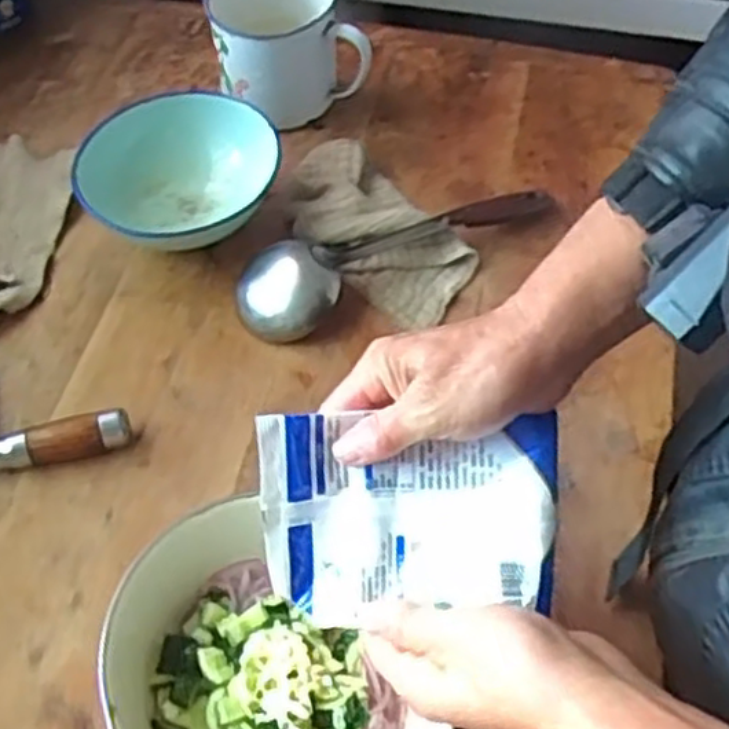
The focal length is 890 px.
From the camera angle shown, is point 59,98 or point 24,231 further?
point 59,98

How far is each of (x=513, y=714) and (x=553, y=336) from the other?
17.6 cm

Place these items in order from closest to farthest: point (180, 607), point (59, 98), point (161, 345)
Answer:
point (180, 607)
point (161, 345)
point (59, 98)

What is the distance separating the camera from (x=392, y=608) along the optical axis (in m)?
0.497

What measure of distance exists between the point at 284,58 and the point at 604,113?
1.110 feet

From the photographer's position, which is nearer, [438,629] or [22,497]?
[438,629]

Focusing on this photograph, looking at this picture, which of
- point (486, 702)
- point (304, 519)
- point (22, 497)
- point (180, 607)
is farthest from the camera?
point (22, 497)

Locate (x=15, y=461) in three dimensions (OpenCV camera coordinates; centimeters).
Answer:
(-26.8, 7.5, 66.6)

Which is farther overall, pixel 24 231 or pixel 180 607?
pixel 24 231

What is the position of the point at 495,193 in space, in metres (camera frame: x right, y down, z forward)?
(0.122, -0.163, 0.859)

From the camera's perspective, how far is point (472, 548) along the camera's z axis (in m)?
0.496

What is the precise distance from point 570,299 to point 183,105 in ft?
1.637

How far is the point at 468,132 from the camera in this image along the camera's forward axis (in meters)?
0.916

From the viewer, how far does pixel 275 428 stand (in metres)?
0.483

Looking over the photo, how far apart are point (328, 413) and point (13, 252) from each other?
45.5 centimetres

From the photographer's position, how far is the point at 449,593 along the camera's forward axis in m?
0.497

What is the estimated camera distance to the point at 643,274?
1.455ft

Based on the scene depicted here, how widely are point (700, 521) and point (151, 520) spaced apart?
371 millimetres

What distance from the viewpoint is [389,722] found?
562 millimetres

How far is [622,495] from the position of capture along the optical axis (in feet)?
2.269

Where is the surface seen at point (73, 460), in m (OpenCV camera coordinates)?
(-0.225, 0.074, 0.674)

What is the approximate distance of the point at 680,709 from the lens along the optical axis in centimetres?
40.4

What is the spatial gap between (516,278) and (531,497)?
0.344 meters
